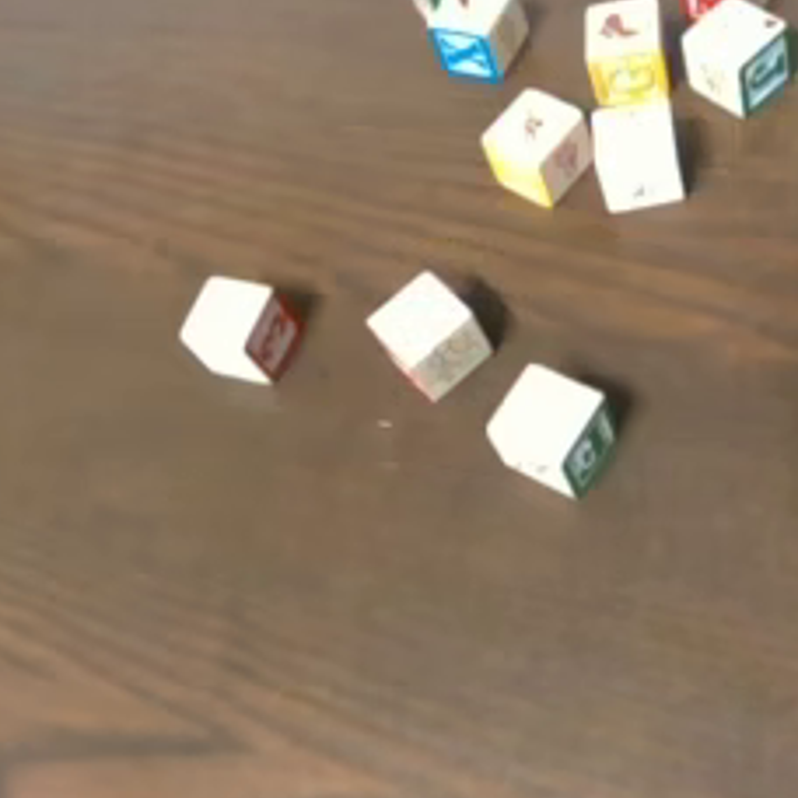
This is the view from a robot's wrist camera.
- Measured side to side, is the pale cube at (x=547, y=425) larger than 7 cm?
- Nope
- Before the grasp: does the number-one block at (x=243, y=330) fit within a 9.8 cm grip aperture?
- Yep
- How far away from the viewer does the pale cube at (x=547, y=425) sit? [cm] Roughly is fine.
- I'd estimate 38 cm.
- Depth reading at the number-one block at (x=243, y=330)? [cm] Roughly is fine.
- About 44 cm.
